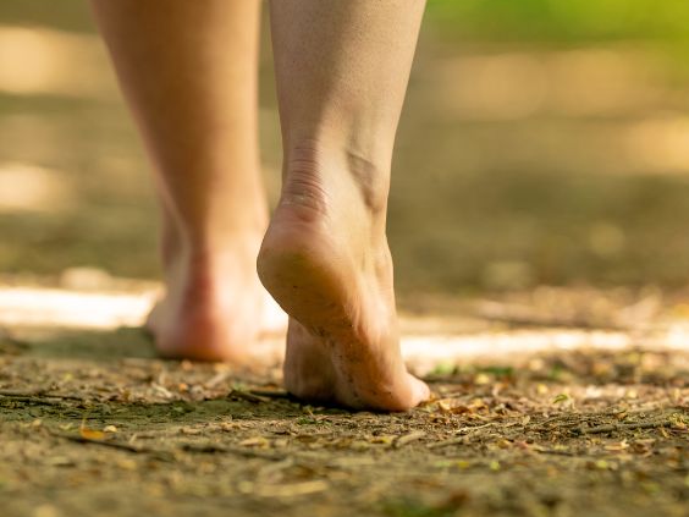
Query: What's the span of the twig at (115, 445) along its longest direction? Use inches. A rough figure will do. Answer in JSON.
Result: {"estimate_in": 3}
